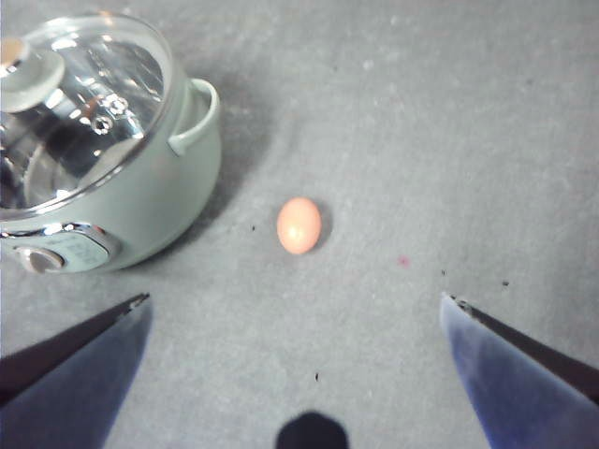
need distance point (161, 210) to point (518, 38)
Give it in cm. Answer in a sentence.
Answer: They're about 44.5 cm apart.
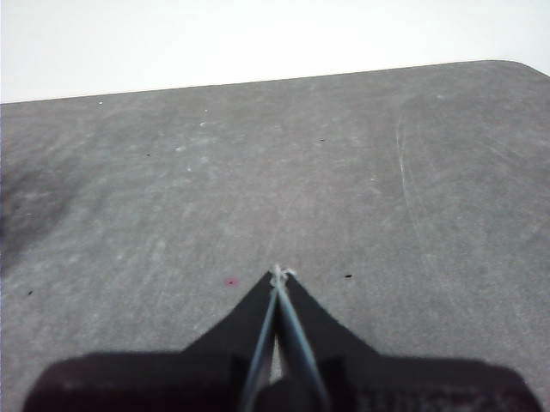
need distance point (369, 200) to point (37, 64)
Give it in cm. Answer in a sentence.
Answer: They're about 66.2 cm apart.
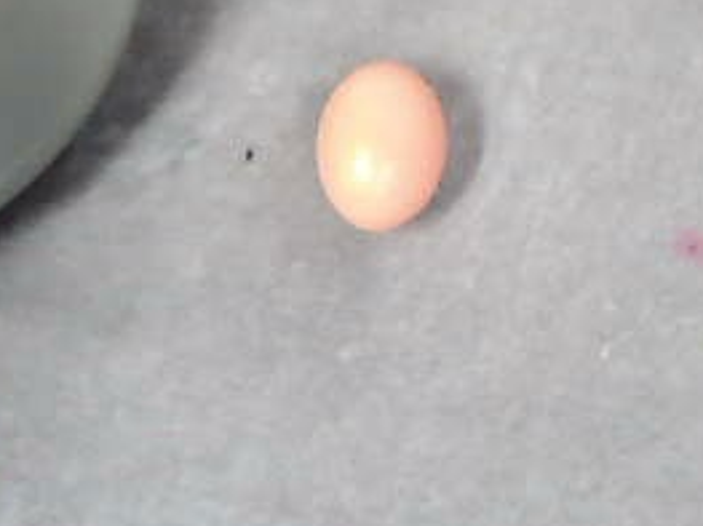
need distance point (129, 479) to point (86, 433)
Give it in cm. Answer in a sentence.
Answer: They're about 2.2 cm apart.
